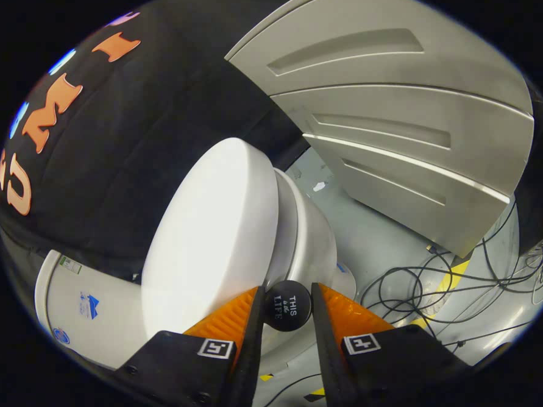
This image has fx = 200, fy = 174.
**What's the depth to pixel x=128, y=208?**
approximately 74.2 centimetres

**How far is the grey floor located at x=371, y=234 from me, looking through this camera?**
approximately 47.1 centimetres

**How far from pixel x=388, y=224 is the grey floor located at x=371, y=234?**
approximately 5.5 centimetres

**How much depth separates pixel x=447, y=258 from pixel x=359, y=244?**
approximately 18.4 centimetres

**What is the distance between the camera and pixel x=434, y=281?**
approximately 29.0 centimetres

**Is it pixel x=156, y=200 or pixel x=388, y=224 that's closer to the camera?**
pixel x=388, y=224

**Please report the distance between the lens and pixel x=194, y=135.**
approximately 71.4 centimetres

